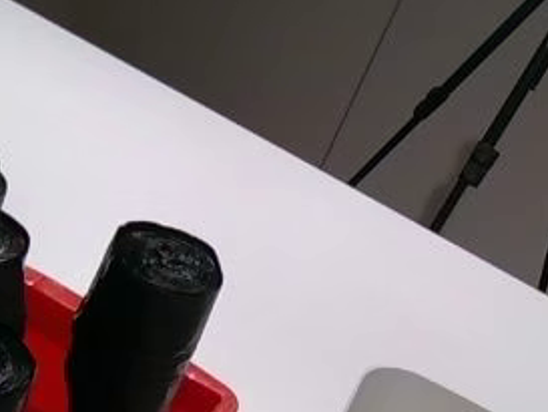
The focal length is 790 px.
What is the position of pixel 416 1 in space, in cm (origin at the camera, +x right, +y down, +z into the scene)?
(49.0, -69.8, 273.5)

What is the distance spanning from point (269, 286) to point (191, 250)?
1.316 ft

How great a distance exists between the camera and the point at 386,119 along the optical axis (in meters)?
2.931

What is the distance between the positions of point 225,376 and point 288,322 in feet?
0.361

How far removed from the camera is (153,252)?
30.9 cm

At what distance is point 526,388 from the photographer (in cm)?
75.3

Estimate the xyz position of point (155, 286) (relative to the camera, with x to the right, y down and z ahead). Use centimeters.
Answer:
(-4.4, 3.0, 29.3)

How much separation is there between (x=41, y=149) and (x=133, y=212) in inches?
4.44

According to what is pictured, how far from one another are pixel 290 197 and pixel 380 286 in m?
0.158

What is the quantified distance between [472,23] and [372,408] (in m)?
2.492

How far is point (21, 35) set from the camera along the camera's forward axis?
1.002 m

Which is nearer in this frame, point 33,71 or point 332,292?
point 332,292

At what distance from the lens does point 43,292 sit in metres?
0.437

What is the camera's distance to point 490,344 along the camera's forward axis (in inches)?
31.32

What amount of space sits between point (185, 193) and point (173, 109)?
20.5 centimetres

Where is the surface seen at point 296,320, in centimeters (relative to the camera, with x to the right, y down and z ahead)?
(2.0, 10.0, 68.5)

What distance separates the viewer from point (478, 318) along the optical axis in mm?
833

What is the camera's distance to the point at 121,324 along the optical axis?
0.977 feet

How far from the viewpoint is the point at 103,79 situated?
3.207 feet
